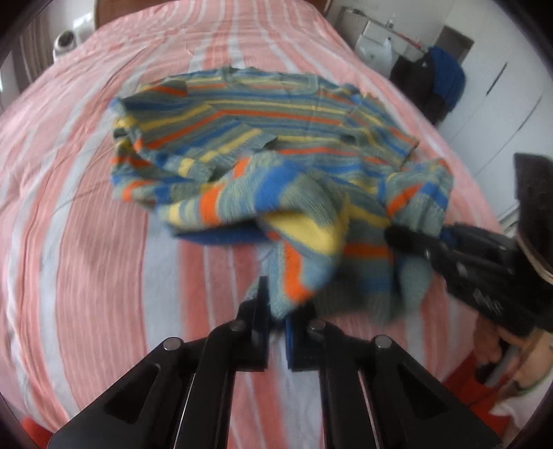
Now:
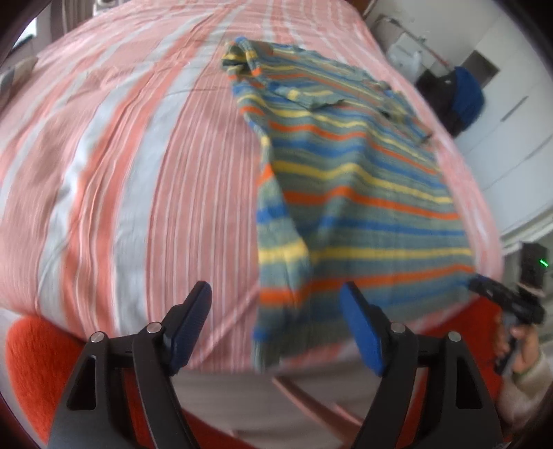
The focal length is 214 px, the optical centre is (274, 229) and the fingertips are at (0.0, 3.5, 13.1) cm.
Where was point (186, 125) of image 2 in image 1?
[65, 266]
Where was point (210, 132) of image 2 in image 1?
[84, 272]
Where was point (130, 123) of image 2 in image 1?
[30, 262]
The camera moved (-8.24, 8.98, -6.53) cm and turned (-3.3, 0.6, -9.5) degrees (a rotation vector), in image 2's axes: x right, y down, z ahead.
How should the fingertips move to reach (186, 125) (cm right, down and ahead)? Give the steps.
Same point in image 1: (65, 266)
Lens distortion: too large to triangulate
Depth ≈ 16.9 cm
Right of the camera ≈ -8.1 cm
Down from the camera ≈ -9.5 cm
Offset = (right, down, depth) − fingertips = (-8.1, -9.5, 16.9) − (0.0, 3.5, 13.1) = (-8.1, -13.0, 3.8) cm
Between the fingers? no
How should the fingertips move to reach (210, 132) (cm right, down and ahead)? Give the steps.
Same point in image 1: (84, 272)
Lens distortion: too large to triangulate
Depth ≈ 17.2 cm
Right of the camera ≈ -5.7 cm
Down from the camera ≈ -8.7 cm
Offset = (right, down, depth) − fingertips = (-5.7, -8.7, 17.2) − (0.0, 3.5, 13.1) = (-5.7, -12.2, 4.1) cm
Between the fingers? no
